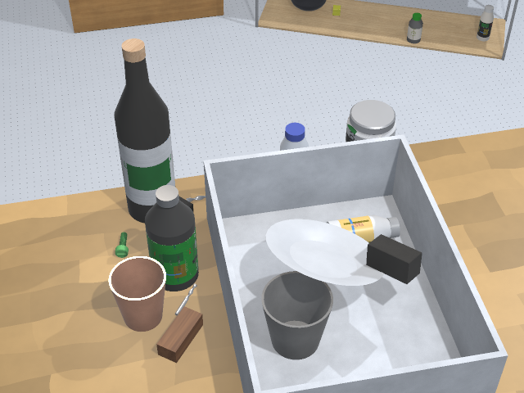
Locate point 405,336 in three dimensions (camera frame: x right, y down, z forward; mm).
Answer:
(194, 189, 1195)

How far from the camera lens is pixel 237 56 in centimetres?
298.1

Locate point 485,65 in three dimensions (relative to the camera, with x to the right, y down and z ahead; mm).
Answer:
(743, -438, 2949)

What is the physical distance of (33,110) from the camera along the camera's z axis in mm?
2774

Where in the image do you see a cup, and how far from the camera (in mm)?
(296,309), 1196 mm

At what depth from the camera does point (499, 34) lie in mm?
3060

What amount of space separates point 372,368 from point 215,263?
28.1 centimetres

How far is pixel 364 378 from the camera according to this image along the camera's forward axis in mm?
1011

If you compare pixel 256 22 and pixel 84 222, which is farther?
pixel 256 22

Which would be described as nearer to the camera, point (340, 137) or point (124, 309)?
point (124, 309)

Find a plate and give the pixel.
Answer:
[322, 251]

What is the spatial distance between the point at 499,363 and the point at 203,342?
0.39m

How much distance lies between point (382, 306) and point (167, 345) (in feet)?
1.00

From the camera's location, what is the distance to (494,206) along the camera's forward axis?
1374 mm

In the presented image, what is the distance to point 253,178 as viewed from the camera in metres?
1.30

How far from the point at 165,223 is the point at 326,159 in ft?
0.90

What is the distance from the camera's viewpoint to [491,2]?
3219 mm

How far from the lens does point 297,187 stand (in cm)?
133.4

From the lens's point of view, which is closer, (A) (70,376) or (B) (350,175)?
(A) (70,376)
